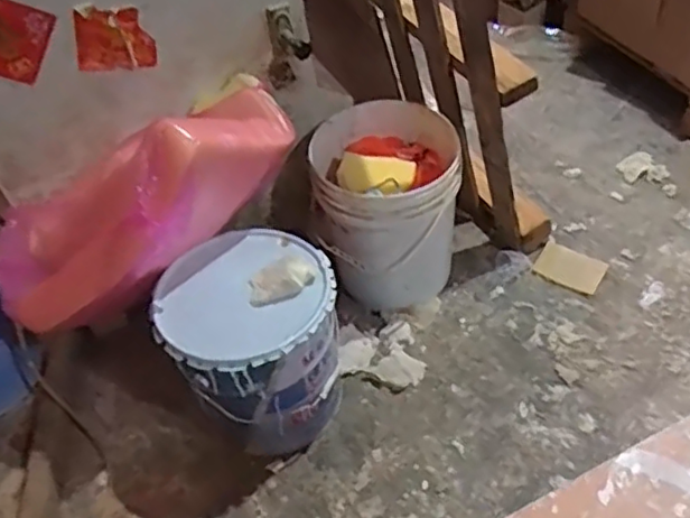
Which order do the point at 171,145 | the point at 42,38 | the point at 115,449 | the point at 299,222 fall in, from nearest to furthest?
the point at 171,145, the point at 42,38, the point at 115,449, the point at 299,222

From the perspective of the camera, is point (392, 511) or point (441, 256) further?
point (441, 256)

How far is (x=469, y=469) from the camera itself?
4.158ft

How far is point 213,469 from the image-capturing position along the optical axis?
1.360m

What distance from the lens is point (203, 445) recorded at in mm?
1395

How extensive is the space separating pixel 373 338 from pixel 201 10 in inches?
28.40

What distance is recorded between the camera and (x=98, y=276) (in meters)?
1.167

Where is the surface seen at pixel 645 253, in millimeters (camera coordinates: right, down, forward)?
(713, -12, 1581)

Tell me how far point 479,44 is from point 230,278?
611 millimetres

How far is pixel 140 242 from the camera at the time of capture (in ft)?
3.595

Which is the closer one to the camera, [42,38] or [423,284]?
[42,38]

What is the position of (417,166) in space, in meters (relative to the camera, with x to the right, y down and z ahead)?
(0.156, -0.197, 1.478)

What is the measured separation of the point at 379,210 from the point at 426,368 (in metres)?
0.356

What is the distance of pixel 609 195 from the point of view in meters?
1.728

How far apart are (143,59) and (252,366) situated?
0.568 metres

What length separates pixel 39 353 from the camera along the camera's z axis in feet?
4.948

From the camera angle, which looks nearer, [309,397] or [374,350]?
[309,397]

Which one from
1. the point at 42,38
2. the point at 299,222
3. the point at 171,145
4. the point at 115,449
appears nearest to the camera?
the point at 171,145

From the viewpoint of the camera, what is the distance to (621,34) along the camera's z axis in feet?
6.350

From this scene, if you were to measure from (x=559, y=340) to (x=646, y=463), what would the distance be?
951mm

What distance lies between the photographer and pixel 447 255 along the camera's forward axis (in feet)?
5.159

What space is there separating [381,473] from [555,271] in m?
0.628

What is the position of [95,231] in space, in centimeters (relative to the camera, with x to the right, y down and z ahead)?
(-39.5, -4.3, 115.6)
